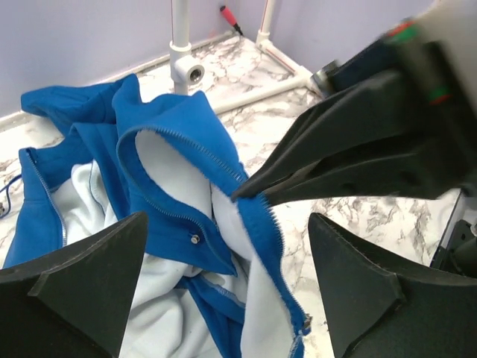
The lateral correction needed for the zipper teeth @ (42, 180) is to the left.
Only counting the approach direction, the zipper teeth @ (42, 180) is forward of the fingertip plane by 15.0 cm.
